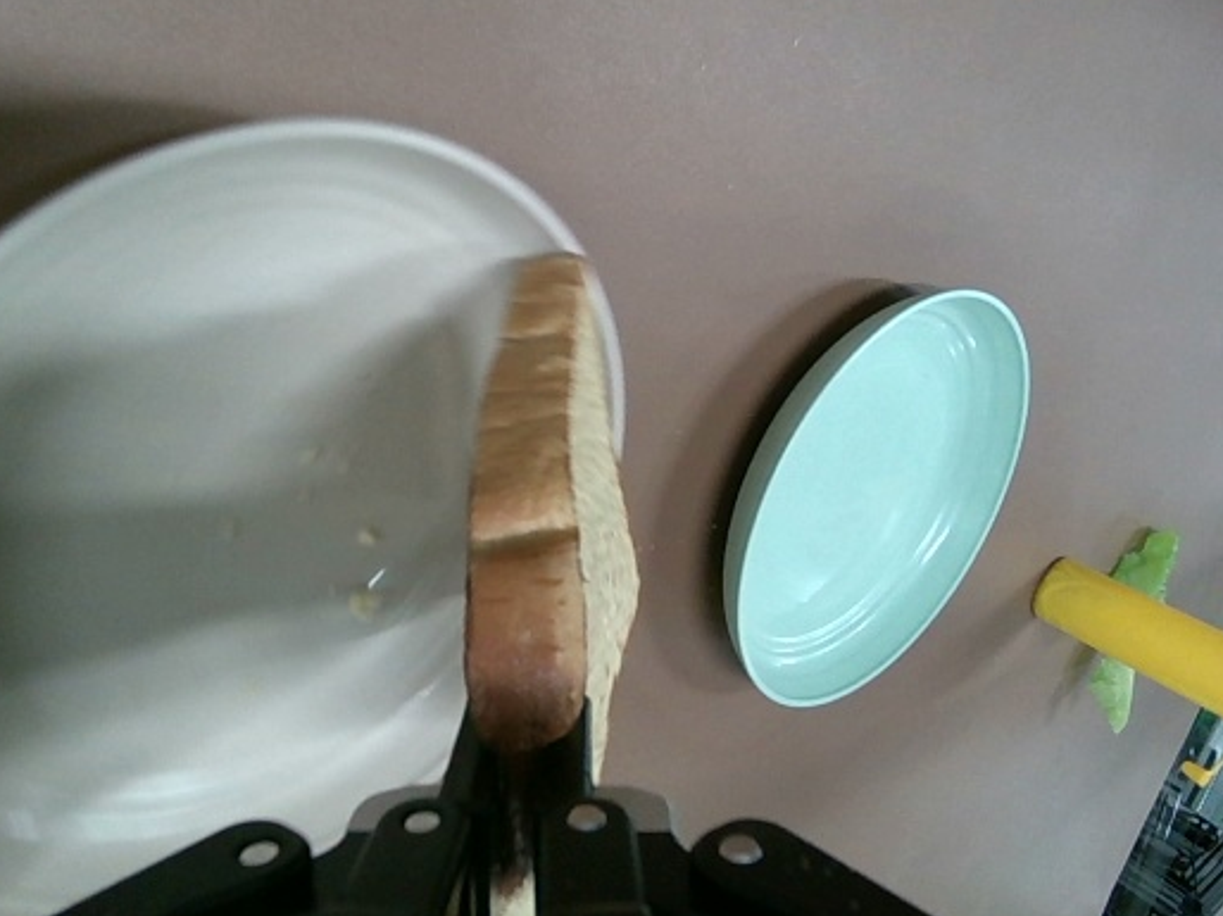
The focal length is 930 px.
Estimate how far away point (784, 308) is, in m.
0.349
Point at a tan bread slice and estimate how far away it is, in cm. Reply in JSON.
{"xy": [553, 603], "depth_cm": 13.7}
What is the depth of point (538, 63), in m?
0.246
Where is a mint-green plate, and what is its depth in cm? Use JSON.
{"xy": [879, 472], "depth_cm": 43.0}
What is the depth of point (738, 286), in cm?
32.8
